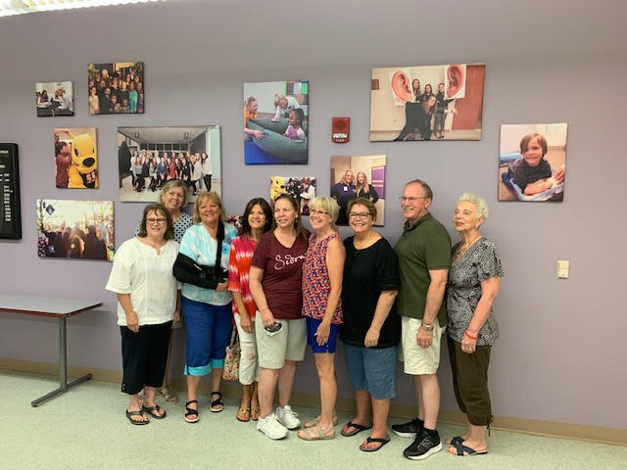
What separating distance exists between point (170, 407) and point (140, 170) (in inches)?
68.8

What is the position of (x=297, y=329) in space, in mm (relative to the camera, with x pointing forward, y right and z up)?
(2852, -101, -588)

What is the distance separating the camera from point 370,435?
282cm

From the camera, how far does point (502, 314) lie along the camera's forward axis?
2.94m

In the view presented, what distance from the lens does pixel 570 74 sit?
2.76 metres

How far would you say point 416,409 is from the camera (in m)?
3.13

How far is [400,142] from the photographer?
3.01 metres

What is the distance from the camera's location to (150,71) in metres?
3.39

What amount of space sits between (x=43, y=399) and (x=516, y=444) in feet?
10.7

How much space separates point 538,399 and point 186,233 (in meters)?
2.52

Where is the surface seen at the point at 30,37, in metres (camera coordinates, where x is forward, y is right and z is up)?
(3.60, -2.22, 1.55)

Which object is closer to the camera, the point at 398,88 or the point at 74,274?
the point at 398,88

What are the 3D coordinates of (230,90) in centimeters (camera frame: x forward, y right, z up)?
(326, -59, 103)

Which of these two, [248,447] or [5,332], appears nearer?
[248,447]

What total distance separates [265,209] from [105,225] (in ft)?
4.79

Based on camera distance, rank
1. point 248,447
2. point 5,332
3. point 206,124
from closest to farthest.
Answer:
point 248,447, point 206,124, point 5,332

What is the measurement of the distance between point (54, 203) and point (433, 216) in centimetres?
294

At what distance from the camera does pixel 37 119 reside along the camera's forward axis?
3.66 meters

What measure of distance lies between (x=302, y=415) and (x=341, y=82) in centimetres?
229

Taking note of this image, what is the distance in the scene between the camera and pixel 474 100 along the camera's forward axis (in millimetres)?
2875

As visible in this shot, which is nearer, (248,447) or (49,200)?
(248,447)

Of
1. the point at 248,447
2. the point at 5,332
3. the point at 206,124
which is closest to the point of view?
the point at 248,447

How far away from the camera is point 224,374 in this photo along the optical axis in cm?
312
